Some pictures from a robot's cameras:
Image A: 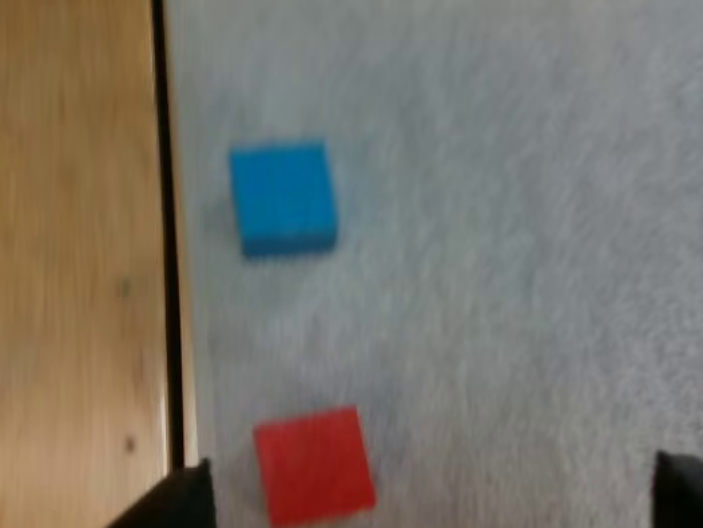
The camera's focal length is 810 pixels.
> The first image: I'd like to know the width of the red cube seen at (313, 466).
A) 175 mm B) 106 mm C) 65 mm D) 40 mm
D
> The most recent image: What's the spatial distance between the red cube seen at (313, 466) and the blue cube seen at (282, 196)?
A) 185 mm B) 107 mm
B
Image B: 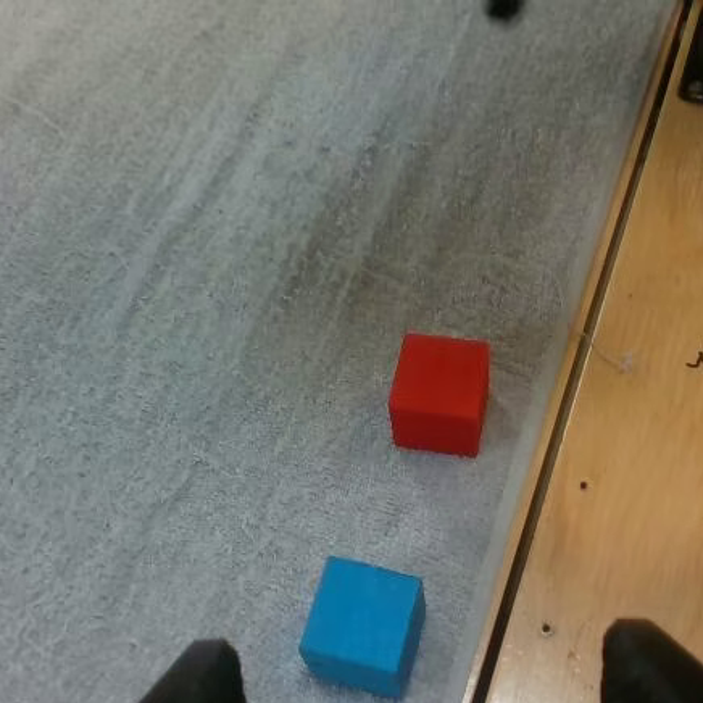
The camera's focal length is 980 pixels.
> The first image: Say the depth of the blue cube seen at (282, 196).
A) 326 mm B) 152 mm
A
